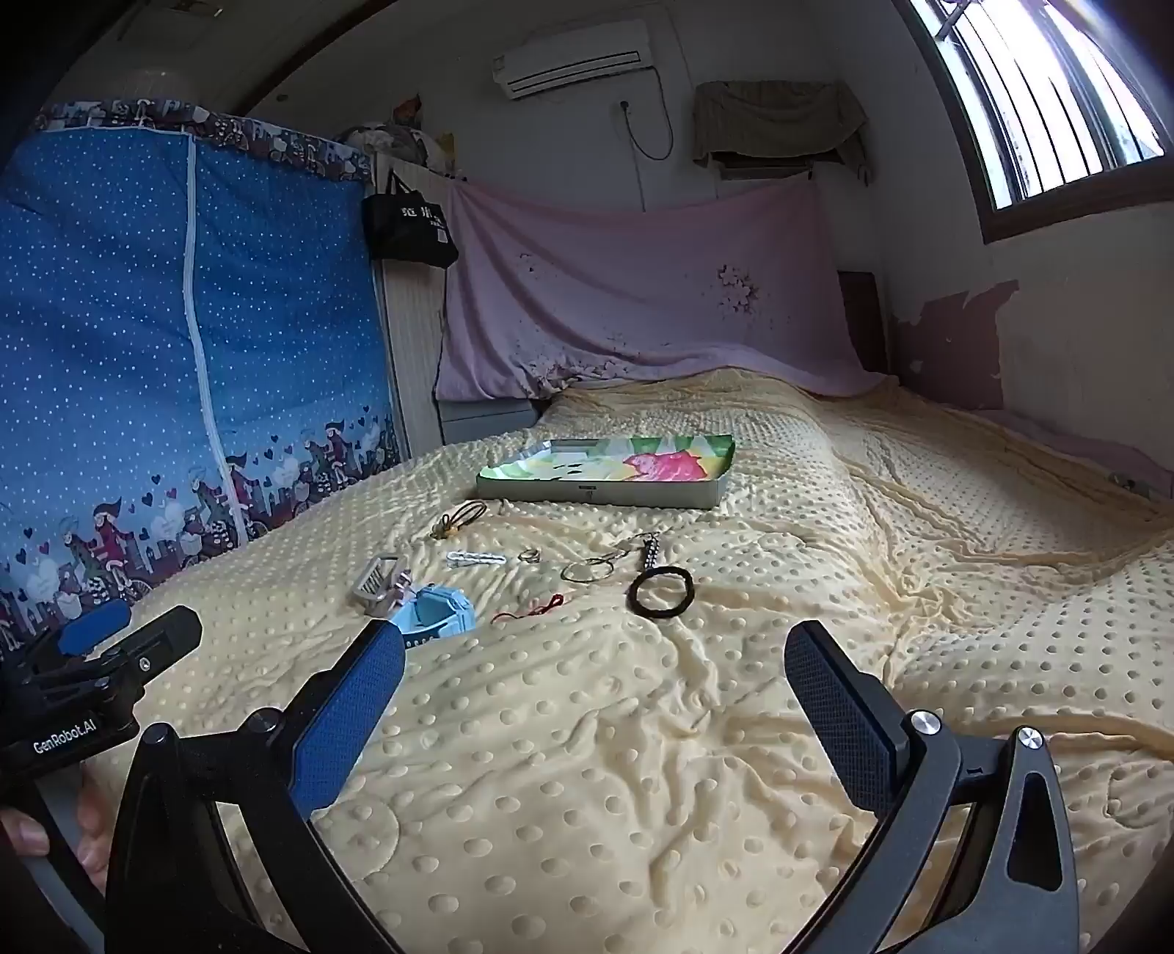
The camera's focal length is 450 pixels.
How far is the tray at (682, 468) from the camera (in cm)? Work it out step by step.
Real size ≈ 37.8 cm
Edge pixels: (480, 471), (728, 471)
Size in the image = 728 − 480 = 248 px
Distance from the camera = focal length × real size ÷ size in the image = 450 × 37.8 ÷ 248 = 68.6 cm
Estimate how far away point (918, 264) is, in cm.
116.1
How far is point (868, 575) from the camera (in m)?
0.371
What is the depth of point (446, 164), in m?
1.765
